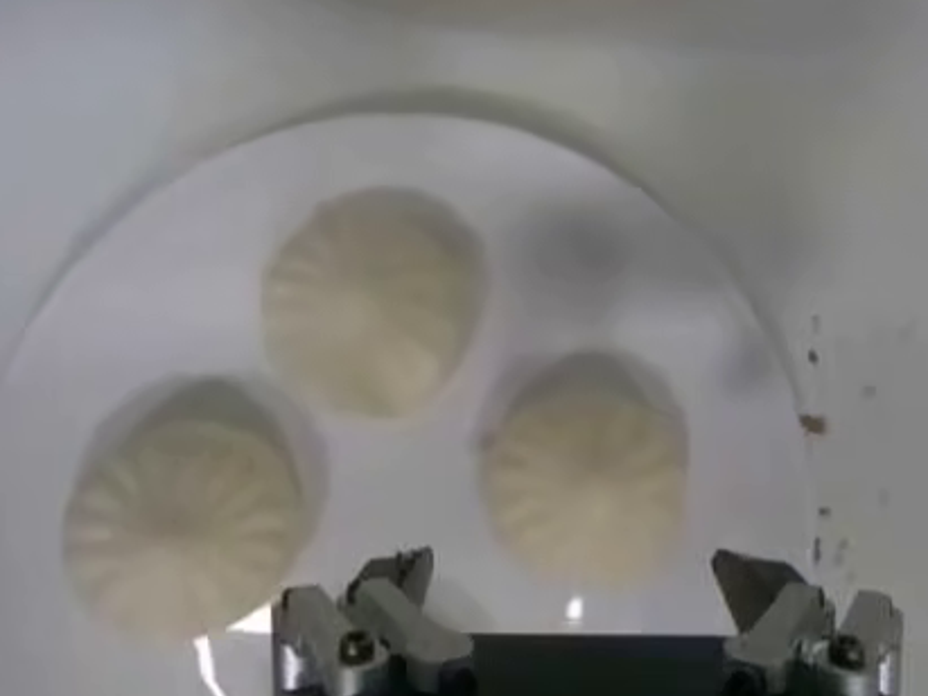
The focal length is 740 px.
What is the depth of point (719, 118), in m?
0.33
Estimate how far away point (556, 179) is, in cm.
30.0
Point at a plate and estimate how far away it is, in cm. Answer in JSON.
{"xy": [104, 310], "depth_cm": 27.3}
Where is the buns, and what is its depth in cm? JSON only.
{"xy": [585, 468], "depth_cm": 30.9}
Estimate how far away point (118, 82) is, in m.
0.30
